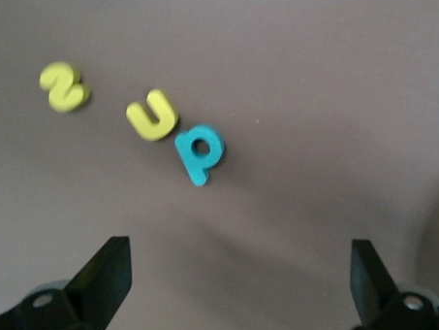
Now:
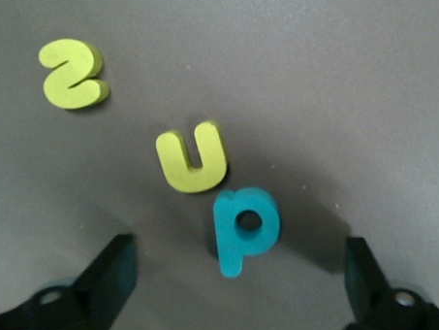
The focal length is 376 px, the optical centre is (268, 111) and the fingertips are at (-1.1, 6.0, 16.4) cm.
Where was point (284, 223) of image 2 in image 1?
[226, 141]
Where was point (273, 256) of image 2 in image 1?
[227, 166]
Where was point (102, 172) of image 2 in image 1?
[101, 143]
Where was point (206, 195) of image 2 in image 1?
[168, 138]
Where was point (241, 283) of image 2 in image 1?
[211, 190]
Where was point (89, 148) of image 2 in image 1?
[89, 130]
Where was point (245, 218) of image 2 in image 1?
[199, 145]
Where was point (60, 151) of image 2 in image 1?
[73, 138]
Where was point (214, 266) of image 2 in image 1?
[187, 181]
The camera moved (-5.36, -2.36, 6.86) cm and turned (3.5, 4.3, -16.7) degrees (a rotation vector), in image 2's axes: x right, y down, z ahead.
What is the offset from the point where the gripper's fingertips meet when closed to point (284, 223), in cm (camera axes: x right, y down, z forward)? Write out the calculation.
In image 1: (226, 141)
Lens distortion: small
Without the rotation = (226, 141) rotated by (-3.5, -4.3, 16.7) degrees = (187, 147)
Shift in x = 187 - 284 = -97 px
Pixels from centre = 187 - 268 = -81 px
Depth = (focal length · move right - pixels from centre · move ahead) / shift = (376 · (-5.36) - (-81) · 6.86) / (-97) = (-2015.36 - (-555.66)) / (-97) = -1459.7 / (-97) = 15.0 cm
Right of the camera = (x - centre x) · depth / focal length = (284 - 268) · 15.0 / 376 = 0.6 cm
Down from the camera = (y - centre y) · depth / focal length = (223 - 111) · 15.0 / 376 = 4.5 cm
From the fingertips = (right, down, depth) - fingertips = (0.6, 4.5, 15.0) - (-1.1, 6.0, 16.4) = (1.7, -1.5, -1.4) cm
Would closing now pinch that exact spot? maybe
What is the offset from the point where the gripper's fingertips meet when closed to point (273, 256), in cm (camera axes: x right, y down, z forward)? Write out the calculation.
In image 1: (227, 166)
Lens distortion: small
Without the rotation = (227, 166) rotated by (-3.5, -4.3, 16.7) degrees = (180, 172)
Shift in x = 180 - 273 = -93 px
Pixels from centre = 180 - 268 = -88 px
Depth = (focal length · move right - pixels from centre · move ahead) / shift = (376 · (-5.36) - (-88) · 6.86) / (-93) = (-2015.36 - (-603.68)) / (-93) = -1411.68 / (-93) = 15.2 cm
Right of the camera = (x - centre x) · depth / focal length = (273 - 268) · 15.2 / 376 = 0.2 cm
Down from the camera = (y - centre y) · depth / focal length = (256 - 111) · 15.2 / 376 = 5.9 cm
From the fingertips = (right, down, depth) - fingertips = (0.2, 5.9, 15.2) - (-1.1, 6.0, 16.4) = (1.3, -0.1, -1.2) cm
Would closing now pinch that exact spot? yes
